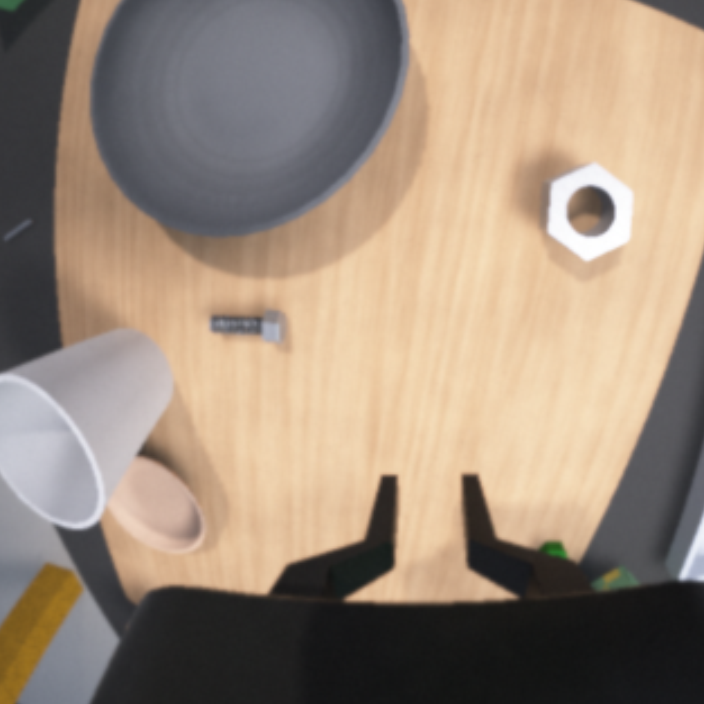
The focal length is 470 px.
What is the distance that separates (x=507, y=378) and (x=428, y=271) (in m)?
0.071

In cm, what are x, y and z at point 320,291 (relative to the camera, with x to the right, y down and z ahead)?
(-1.6, -3.1, 23.6)

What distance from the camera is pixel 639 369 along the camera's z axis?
22.2 centimetres

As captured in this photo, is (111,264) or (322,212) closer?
(322,212)

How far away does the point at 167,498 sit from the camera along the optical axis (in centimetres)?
30.4

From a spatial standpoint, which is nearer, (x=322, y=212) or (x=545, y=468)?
(x=322, y=212)

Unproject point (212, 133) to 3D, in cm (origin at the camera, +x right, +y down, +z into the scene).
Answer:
(-7.3, -10.7, 21.1)

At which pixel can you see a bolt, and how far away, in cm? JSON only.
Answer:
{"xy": [253, 325], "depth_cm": 23.7}

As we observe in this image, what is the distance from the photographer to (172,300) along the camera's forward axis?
0.826 ft

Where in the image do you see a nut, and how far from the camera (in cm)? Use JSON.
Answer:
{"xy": [610, 212], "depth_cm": 18.5}

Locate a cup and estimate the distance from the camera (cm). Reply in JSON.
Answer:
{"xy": [100, 408], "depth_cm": 19.3}

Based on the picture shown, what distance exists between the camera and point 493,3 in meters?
0.170

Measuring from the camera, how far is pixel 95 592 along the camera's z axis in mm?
385

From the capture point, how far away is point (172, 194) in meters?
0.207

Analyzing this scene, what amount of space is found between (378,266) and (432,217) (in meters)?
0.036

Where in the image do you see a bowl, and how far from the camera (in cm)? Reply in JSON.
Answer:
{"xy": [248, 73], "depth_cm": 19.8}

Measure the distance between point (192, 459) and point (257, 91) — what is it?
221 mm

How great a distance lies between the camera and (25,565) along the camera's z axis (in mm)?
1789

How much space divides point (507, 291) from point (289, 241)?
0.364 feet

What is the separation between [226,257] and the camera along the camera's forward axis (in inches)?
9.36
